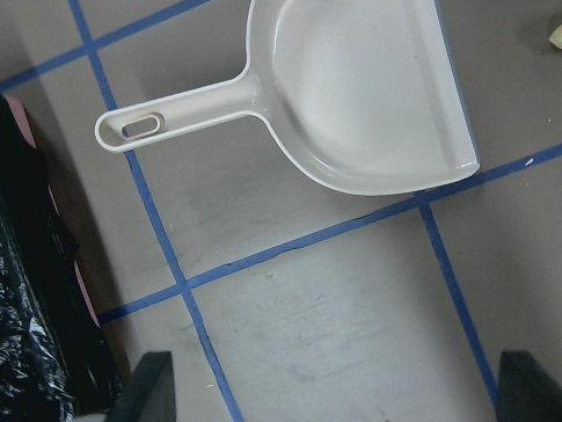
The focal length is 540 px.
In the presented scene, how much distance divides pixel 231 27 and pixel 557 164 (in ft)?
1.03

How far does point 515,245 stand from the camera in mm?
478

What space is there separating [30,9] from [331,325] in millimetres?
410

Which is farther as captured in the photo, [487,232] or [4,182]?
[487,232]

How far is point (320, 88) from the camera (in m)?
0.49

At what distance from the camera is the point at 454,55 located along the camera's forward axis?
0.47 meters

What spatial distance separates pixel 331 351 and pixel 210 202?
18.2 cm

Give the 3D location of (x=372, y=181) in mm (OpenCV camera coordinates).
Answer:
(81, -26, 476)

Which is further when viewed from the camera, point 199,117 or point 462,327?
point 462,327

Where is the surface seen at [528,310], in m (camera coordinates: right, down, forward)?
(0.224, 0.090, 0.481)

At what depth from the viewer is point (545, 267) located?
0.48m

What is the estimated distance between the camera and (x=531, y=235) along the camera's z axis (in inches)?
18.73

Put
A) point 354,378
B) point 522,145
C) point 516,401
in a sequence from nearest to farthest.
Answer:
point 516,401, point 522,145, point 354,378

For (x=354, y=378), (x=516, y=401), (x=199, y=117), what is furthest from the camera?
(x=354, y=378)

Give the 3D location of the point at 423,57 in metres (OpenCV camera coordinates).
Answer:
(0.124, -0.134, 0.472)

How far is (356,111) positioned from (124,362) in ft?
1.08

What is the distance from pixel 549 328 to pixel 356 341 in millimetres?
175

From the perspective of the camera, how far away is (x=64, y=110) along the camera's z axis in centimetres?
52.4

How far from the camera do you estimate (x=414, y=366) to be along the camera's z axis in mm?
499

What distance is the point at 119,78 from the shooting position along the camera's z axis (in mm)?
514

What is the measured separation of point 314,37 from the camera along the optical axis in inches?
19.01

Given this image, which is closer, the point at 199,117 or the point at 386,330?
the point at 199,117

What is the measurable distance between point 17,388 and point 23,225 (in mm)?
166
